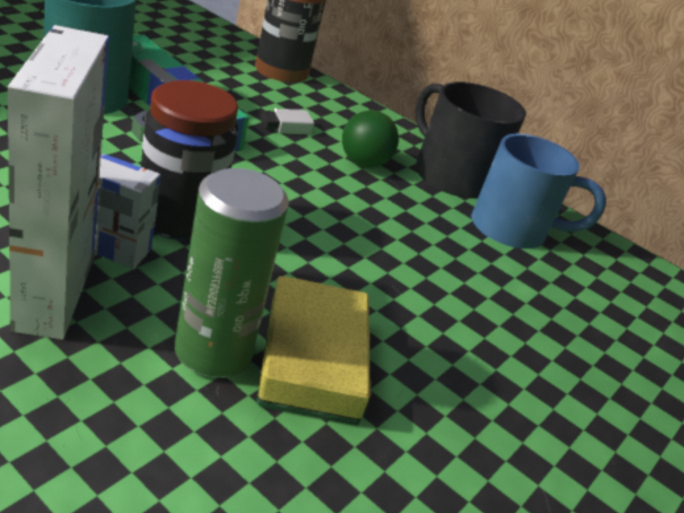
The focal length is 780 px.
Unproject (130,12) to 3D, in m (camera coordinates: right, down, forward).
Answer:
(-0.198, -0.229, 0.710)

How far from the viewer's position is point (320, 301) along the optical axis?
550 mm

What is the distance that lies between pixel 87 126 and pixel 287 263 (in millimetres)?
221

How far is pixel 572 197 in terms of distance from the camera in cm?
114.8

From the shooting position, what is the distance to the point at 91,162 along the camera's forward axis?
19.20 inches

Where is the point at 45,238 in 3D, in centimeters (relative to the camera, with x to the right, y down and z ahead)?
(-17.7, -1.1, 45.2)

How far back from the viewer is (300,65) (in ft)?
2.954

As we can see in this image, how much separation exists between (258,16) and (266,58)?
54.2cm

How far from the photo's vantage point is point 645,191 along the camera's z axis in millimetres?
1082

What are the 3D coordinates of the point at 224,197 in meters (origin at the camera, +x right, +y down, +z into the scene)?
(-0.067, -0.033, 0.436)

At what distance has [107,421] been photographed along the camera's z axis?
18.03 inches

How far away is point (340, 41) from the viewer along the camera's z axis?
4.274 feet

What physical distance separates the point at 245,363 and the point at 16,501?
165 mm

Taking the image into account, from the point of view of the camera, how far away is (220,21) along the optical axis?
1.013 meters

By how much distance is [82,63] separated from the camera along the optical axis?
1.420 ft

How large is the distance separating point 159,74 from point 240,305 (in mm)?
380

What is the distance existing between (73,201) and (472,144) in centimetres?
41.8
